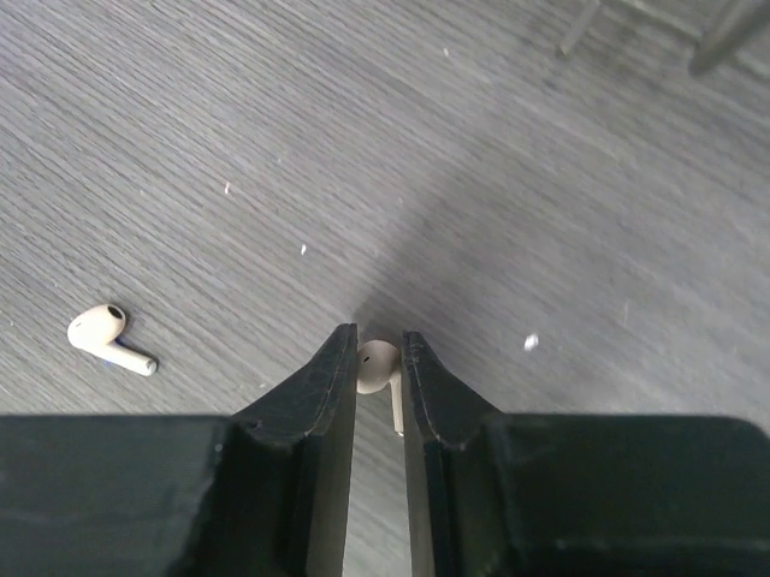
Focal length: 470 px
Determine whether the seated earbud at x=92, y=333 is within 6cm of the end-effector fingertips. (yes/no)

No

